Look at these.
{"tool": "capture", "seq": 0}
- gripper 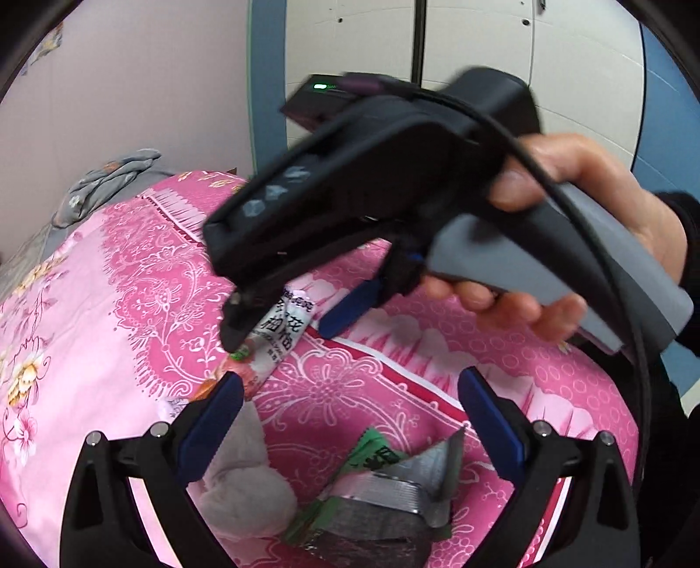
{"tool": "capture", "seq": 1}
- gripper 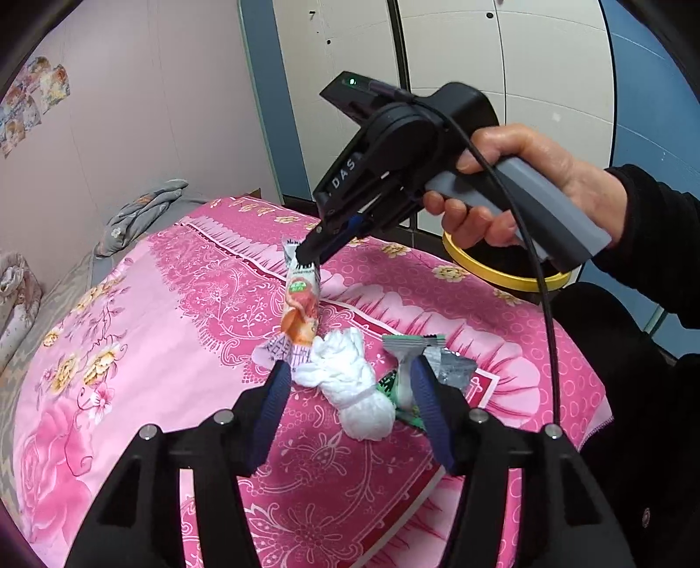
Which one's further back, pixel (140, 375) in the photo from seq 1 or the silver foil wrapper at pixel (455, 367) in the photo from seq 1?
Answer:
Pixel (140, 375) in the photo from seq 1.
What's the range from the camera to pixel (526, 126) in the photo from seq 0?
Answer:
6.5 centimeters.
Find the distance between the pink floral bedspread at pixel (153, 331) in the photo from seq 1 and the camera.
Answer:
31.5 centimeters.
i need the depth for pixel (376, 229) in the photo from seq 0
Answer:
9.8 centimeters.
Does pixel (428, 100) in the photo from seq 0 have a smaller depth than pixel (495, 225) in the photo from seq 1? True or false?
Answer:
True.
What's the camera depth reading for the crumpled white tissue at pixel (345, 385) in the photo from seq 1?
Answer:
16.7 centimeters.
